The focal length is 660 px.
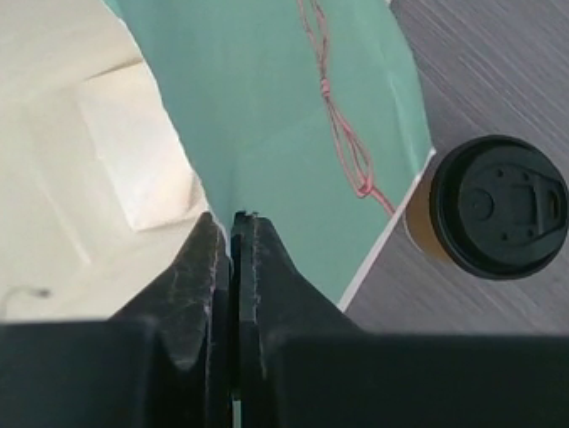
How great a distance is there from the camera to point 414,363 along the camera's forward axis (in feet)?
0.11

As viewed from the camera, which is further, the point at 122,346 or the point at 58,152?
the point at 58,152

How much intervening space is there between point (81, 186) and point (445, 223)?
0.22 meters

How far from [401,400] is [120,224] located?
261 mm

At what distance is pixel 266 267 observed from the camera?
4.29 inches

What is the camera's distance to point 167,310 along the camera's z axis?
0.296ft

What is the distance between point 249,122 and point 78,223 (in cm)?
18.3

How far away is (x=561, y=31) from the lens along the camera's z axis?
0.53m

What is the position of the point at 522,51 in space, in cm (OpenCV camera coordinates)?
(19.0, -13.0, 52.4)

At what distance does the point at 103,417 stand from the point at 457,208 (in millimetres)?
378

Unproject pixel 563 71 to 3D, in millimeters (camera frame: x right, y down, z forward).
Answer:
(223, -114, 529)

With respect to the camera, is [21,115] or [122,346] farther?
[21,115]

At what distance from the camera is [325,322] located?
0.09 metres

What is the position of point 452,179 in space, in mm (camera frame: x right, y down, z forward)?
(101, -21, 402)

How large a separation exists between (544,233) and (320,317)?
0.35m

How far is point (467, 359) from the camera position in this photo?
0.04m

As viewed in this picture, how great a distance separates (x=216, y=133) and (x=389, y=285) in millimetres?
396

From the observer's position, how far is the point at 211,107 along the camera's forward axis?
0.11 metres

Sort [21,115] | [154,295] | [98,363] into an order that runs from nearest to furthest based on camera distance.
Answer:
1. [98,363]
2. [154,295]
3. [21,115]

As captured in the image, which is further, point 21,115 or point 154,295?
point 21,115

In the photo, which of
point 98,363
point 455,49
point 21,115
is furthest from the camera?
point 455,49

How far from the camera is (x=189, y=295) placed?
0.10 metres

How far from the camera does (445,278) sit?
49.8 centimetres
